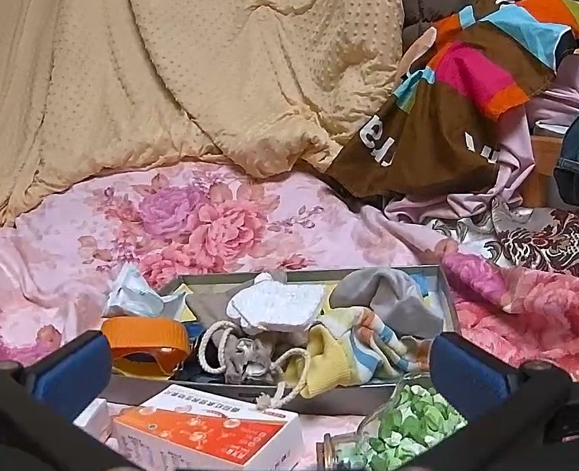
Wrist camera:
For this image, determine the depth of the surface at (52, 138). Give it in mm.
964
Please estimate how far the surface at (65, 321) lies from the surface at (197, 108). Give it in mm.
607
What's the spatial distance between the surface at (52, 138) and the surface at (269, 147), in mm?
472
Is the surface at (249, 296) further back in the scene than the surface at (104, 101)? Write 1 for yes and 0 for no.
0
